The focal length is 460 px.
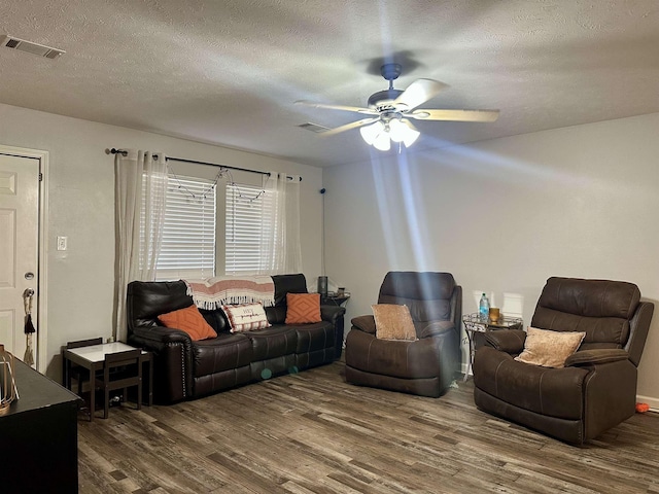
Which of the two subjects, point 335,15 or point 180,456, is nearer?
point 335,15

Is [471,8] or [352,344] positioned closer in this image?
[471,8]

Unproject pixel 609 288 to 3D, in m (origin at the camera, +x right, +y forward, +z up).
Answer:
(2.29, 3.80, -0.34)

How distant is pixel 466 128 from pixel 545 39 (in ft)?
6.07

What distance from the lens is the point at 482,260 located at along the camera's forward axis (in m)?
4.97

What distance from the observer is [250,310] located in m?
4.96

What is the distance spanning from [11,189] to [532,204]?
4696 mm

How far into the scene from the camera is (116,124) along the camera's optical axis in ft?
14.3

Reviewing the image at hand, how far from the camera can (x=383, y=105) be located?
9.45 feet

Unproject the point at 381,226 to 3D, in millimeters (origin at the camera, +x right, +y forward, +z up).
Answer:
(659, 5879, 255)

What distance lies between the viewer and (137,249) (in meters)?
4.48

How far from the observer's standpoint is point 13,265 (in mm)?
3832

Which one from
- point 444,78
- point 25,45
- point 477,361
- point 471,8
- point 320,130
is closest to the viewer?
point 471,8

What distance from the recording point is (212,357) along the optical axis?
13.4 ft

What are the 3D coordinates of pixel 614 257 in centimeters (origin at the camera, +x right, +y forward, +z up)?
(253, 412, -10)

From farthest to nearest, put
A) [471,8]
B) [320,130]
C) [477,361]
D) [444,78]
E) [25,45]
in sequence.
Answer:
[320,130] > [477,361] > [444,78] > [25,45] > [471,8]

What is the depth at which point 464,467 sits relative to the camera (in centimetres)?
283

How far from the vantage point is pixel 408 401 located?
4059mm

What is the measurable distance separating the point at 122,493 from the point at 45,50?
255 centimetres

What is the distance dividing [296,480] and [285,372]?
2204mm

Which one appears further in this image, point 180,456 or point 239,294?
point 239,294

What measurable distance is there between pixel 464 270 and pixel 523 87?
226 cm

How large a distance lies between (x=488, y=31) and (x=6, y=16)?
2472 mm
